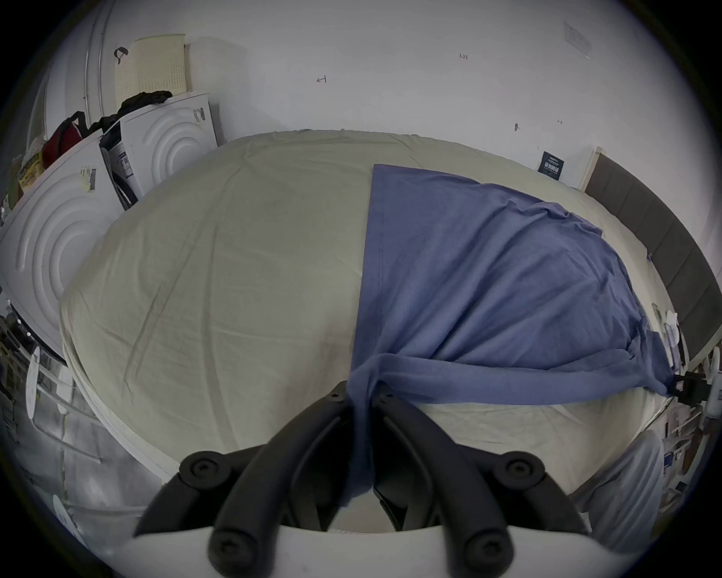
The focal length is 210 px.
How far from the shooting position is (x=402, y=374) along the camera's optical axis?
129 millimetres

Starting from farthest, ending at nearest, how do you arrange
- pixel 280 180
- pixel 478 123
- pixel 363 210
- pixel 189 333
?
pixel 478 123 → pixel 280 180 → pixel 363 210 → pixel 189 333

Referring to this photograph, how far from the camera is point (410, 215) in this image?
11.13 inches

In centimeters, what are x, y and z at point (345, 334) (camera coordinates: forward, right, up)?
(17.1, -1.3, -3.6)

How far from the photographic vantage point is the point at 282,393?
0.451 ft

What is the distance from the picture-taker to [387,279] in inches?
8.18

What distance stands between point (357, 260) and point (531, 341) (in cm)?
19.5

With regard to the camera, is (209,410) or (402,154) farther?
(402,154)

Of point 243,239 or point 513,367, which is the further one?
point 243,239

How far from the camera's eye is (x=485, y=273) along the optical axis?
8.12 inches

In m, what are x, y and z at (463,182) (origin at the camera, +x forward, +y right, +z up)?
(0.367, 0.207, 0.218)

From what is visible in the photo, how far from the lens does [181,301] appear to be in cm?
18.3

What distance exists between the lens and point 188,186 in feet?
1.297

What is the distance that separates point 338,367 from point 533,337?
0.590 ft

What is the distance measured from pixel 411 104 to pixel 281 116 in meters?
0.666

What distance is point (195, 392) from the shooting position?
12.7 cm

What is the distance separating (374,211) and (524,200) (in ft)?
1.120

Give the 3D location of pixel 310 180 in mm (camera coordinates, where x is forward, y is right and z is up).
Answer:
(360, -94, 206)

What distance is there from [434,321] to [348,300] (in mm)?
78

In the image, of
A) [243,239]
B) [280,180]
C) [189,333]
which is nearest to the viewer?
[189,333]

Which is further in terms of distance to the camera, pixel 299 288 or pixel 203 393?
pixel 299 288

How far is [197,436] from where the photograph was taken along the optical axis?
0.105m

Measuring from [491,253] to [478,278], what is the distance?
0.054 m
